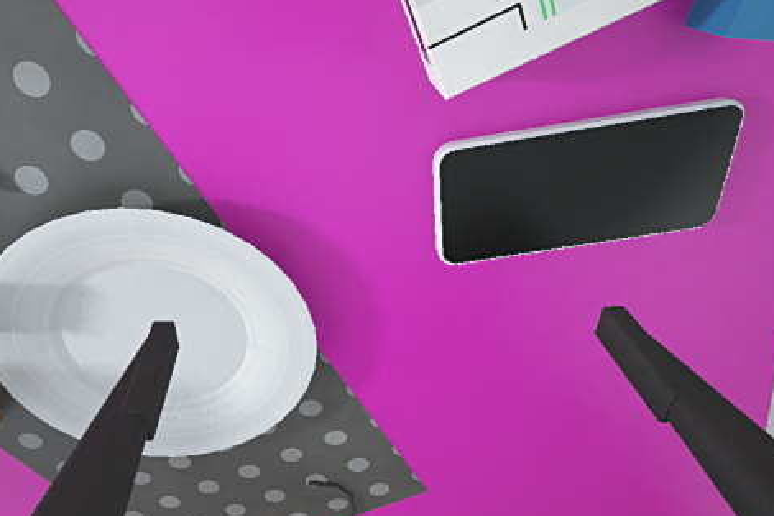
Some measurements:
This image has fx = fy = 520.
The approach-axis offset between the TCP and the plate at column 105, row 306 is 16 centimetres.
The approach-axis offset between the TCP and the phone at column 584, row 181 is 16 centimetres.
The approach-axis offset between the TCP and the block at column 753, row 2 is 14 centimetres.
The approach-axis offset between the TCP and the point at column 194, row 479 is 17 centimetres.
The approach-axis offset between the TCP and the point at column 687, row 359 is 17 centimetres.
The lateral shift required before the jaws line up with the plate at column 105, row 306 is 14 centimetres left.
